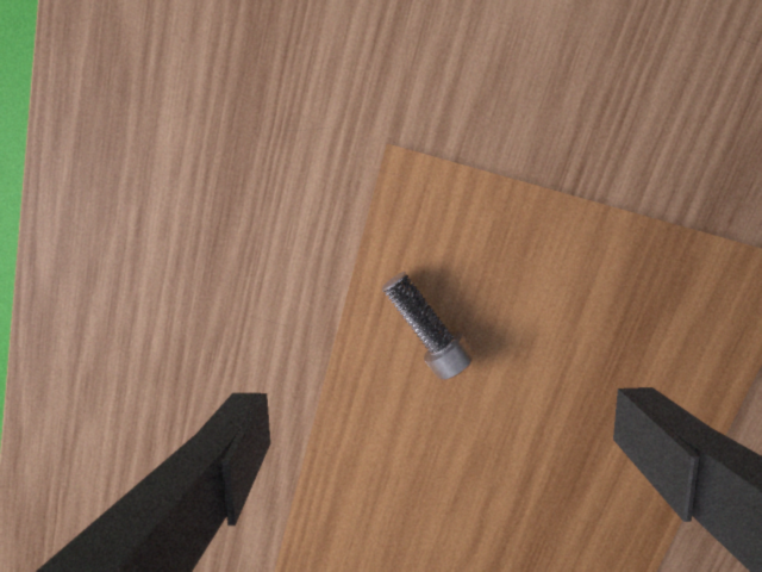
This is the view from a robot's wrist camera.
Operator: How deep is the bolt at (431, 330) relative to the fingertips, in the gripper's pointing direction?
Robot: Roughly 10.7 centimeters.
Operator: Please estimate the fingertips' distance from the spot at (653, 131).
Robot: Estimated at 19.2 centimeters.
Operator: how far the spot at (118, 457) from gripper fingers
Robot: The gap is 24.8 centimeters.
